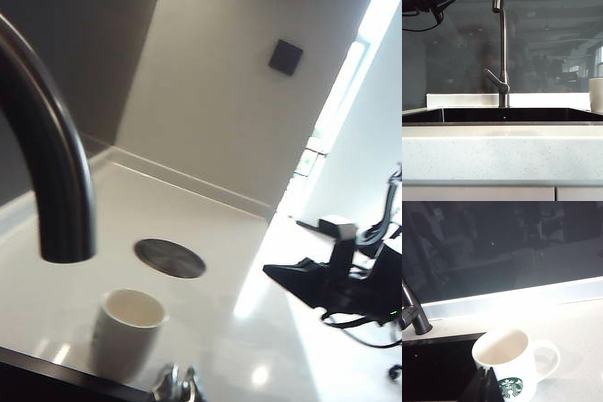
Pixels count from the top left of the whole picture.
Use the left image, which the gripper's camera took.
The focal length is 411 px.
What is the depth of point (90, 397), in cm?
49.1
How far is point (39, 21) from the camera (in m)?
0.617
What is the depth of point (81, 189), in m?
0.163
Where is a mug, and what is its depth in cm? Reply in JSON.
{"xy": [128, 330], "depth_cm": 49.6}
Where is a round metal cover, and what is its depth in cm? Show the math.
Location: (170, 258)
Endpoints: (133, 246), (205, 270)
Apparent size = √((205 − 133)² + (270 − 246)²) = 76 px
Actual size ≈ 16.5 cm
Distance = focal length × actual size ÷ apparent size = 411 × 16.5 ÷ 76 = 89.2 cm
